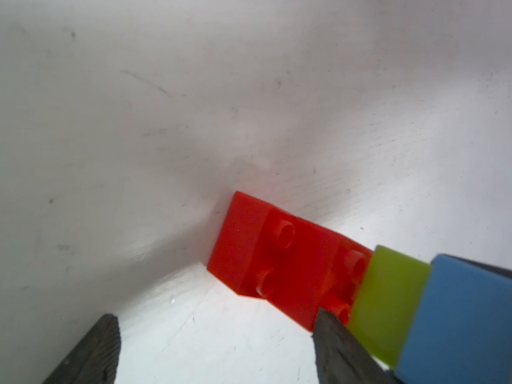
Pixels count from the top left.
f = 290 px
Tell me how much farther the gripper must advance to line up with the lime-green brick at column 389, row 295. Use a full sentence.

The fingertips would draw level with the lime-green brick at column 389, row 295 after a forward move of 0.5cm.

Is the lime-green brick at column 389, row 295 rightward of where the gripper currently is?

yes

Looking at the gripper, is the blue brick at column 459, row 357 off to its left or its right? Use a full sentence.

To center on the blue brick at column 459, row 357, the arm must translate right.

